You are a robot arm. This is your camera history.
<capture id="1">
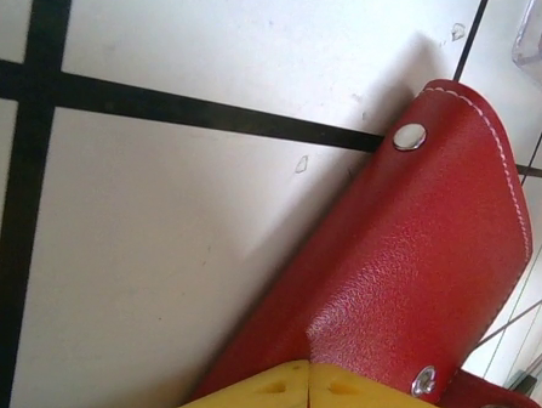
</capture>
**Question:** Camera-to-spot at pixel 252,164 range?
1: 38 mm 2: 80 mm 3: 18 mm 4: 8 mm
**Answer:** 2

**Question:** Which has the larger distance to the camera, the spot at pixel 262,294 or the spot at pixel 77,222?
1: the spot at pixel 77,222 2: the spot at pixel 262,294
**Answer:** 2

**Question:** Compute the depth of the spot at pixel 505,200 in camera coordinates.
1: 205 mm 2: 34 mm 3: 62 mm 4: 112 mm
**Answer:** 4

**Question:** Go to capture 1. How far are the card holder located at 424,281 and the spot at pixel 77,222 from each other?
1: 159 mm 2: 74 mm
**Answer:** 2

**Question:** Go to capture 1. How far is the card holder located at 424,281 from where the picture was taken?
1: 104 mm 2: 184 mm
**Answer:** 1

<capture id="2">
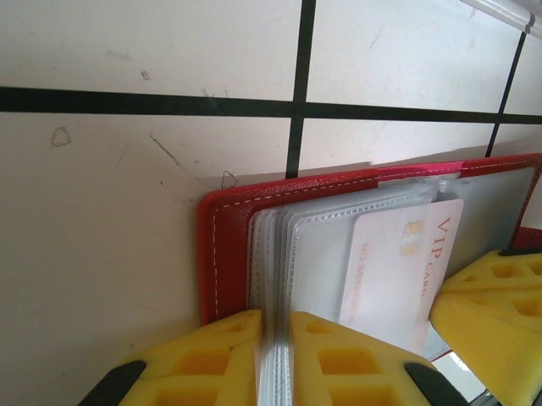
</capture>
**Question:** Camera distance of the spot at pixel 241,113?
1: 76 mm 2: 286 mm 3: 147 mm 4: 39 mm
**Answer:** 1

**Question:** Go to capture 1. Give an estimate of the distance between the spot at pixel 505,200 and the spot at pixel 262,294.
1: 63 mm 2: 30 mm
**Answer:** 1

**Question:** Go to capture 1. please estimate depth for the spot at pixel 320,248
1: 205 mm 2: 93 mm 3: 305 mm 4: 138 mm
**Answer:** 2

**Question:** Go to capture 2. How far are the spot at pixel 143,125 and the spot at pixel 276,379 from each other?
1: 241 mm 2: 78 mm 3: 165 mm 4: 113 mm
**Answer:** 2

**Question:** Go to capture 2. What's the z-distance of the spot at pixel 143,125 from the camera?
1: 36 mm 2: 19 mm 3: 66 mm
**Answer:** 3

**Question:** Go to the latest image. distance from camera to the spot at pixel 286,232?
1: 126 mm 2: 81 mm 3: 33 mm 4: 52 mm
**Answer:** 2

